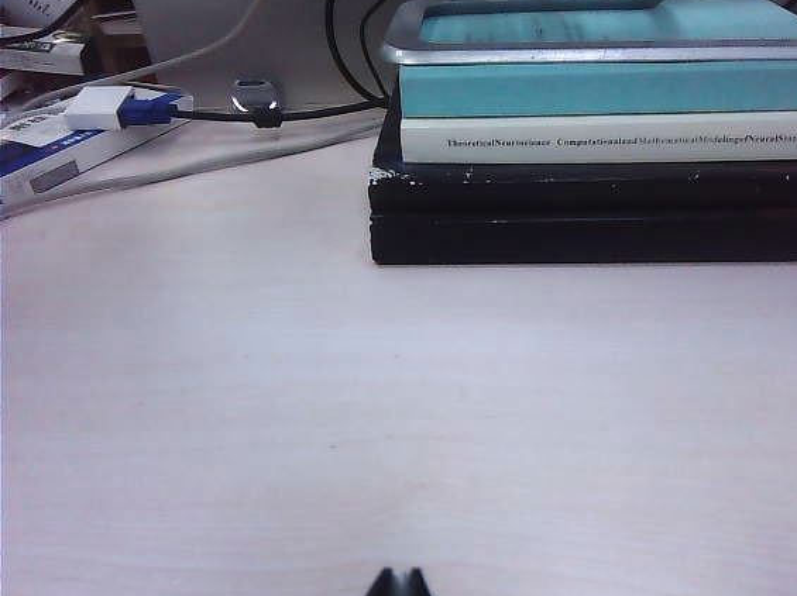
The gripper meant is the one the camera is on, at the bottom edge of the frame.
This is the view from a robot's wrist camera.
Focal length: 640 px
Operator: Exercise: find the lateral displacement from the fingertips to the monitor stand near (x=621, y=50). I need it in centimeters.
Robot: 9.2 cm right
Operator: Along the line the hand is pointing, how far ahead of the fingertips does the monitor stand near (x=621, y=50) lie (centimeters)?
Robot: approximately 32.6 cm
